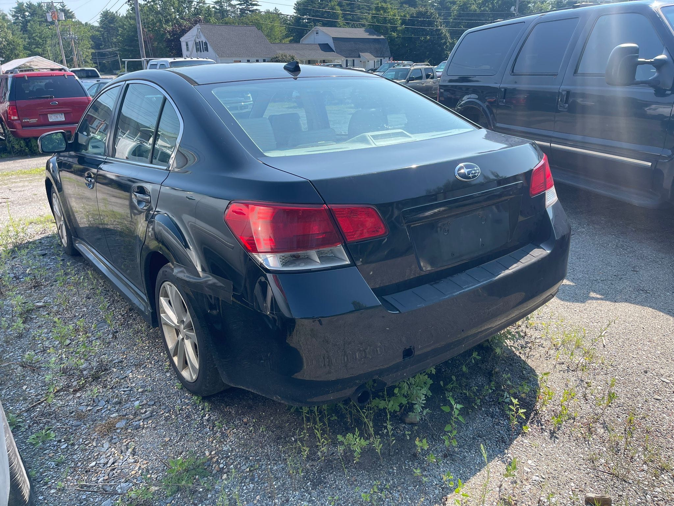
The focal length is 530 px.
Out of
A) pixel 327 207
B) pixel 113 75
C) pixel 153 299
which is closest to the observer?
pixel 327 207

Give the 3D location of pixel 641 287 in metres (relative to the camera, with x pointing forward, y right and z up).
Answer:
(4.01, 2.32, -0.26)

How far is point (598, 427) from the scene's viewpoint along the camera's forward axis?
2.54 metres

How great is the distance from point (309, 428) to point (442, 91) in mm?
6010

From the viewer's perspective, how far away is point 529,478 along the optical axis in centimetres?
226

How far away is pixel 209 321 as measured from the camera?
2.43 metres

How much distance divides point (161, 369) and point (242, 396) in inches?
26.7

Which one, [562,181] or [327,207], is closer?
[327,207]

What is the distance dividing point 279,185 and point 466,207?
86cm

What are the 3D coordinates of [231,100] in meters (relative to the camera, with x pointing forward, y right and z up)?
(2.77, -0.55, 0.80)

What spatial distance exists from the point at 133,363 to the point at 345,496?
1.78 meters

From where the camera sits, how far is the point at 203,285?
2.40 m

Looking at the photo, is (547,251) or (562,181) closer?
(547,251)

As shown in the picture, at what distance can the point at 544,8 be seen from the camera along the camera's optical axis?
74.6 m

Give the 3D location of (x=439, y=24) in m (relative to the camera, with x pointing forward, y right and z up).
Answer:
(79.00, 15.34, 34.22)

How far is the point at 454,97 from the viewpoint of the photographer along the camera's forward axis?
7.20 metres

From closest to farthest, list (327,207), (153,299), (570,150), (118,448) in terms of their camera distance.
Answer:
(327,207)
(118,448)
(153,299)
(570,150)

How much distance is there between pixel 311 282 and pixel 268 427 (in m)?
1.02

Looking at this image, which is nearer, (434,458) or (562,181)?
(434,458)

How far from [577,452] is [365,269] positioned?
1.31m

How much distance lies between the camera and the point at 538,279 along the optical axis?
264cm

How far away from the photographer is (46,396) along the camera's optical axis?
303 cm

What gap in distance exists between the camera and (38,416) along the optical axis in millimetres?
2871
